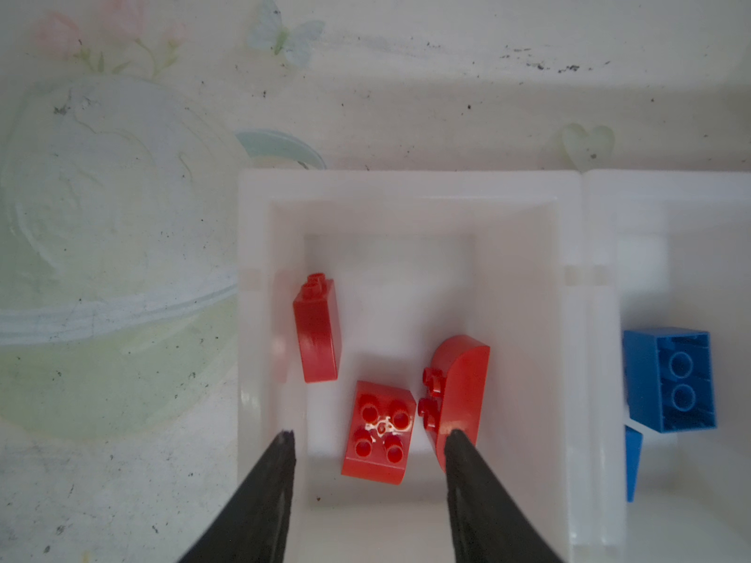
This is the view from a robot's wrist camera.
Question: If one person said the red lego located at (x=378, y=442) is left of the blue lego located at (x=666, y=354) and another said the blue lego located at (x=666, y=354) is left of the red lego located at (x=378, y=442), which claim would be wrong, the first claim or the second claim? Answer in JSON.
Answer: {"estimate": "the second claim"}

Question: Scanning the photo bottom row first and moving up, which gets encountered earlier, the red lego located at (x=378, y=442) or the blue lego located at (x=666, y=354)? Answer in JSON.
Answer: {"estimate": "the red lego"}

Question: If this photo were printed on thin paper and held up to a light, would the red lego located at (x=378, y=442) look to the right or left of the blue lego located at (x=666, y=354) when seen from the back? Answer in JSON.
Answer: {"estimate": "right"}

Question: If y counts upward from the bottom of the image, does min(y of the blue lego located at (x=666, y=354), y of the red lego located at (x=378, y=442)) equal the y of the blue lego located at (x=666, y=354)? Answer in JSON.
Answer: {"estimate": "no"}

